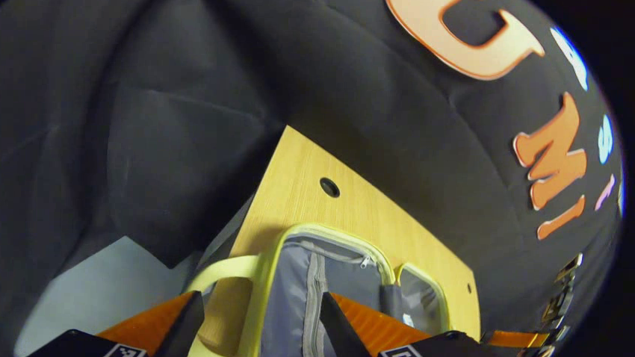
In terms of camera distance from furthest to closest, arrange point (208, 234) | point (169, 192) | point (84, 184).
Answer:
point (208, 234), point (169, 192), point (84, 184)

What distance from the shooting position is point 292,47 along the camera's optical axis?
42.4 centimetres

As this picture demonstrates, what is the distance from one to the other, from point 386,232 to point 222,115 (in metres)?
0.54

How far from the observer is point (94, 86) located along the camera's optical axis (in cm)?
27.4

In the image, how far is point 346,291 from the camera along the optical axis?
1.023ft

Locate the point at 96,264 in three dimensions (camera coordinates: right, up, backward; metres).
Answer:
(-0.840, -0.379, -0.572)

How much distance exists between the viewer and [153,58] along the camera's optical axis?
34.9 centimetres

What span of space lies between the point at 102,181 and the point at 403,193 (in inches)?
34.98

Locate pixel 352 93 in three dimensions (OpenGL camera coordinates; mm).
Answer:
(83, 208, -490)

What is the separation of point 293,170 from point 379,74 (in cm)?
30.0

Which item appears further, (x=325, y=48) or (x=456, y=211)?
(x=456, y=211)

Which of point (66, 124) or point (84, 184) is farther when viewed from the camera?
point (84, 184)

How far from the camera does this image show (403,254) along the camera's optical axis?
585 millimetres

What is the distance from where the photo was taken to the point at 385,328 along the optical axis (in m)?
0.09

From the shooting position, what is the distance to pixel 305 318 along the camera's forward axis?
243mm

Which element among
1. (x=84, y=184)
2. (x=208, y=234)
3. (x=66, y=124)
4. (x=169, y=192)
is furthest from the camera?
(x=208, y=234)

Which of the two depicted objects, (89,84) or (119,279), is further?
(119,279)

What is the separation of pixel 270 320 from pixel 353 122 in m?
0.48

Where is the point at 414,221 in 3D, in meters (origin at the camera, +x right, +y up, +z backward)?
(0.339, -0.157, -0.766)

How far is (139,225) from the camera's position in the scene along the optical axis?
653 millimetres

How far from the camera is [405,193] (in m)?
0.68

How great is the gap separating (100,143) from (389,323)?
0.65 metres

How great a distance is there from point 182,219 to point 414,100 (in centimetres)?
79.6
